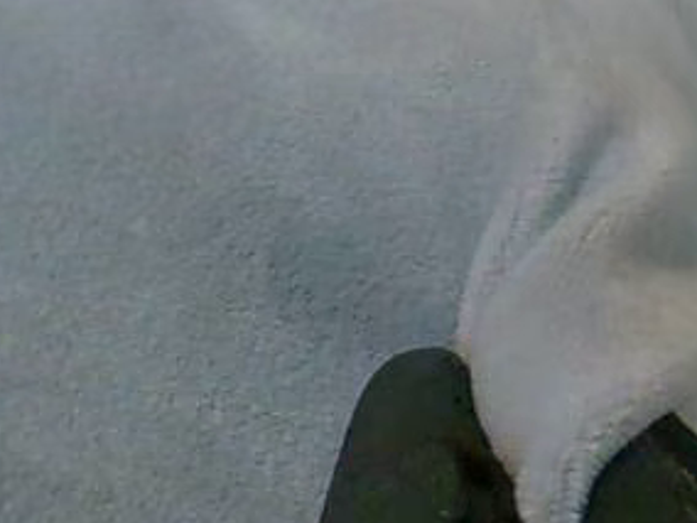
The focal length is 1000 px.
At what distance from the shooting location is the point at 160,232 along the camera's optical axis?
0.113 m

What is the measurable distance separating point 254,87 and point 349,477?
69mm

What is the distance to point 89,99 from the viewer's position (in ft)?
0.421

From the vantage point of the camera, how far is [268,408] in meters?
0.097

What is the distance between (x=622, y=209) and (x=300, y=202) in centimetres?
3.6

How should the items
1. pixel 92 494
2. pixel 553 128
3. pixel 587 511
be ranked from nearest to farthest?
pixel 587 511 < pixel 92 494 < pixel 553 128

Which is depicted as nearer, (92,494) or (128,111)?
(92,494)

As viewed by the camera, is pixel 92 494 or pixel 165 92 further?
pixel 165 92

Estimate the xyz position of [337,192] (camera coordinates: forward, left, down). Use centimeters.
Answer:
(11.5, 0.1, -0.8)

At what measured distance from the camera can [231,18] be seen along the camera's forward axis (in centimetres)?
14.1

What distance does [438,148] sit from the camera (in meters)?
0.119

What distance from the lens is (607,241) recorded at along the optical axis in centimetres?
9.7

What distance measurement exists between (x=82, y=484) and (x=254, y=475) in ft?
0.050

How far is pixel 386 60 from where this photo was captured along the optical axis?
0.132m

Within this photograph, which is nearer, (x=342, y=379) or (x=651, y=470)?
(x=651, y=470)

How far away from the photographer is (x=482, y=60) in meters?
0.131

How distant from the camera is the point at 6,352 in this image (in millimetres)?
102

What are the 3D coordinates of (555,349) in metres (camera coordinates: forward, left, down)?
(0.081, -0.017, 0.007)

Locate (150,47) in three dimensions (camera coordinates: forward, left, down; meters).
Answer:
(0.136, 0.026, -0.028)

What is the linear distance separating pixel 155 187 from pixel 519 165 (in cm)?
4.2

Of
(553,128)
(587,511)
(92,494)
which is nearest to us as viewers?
(587,511)

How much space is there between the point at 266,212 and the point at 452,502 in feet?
0.183
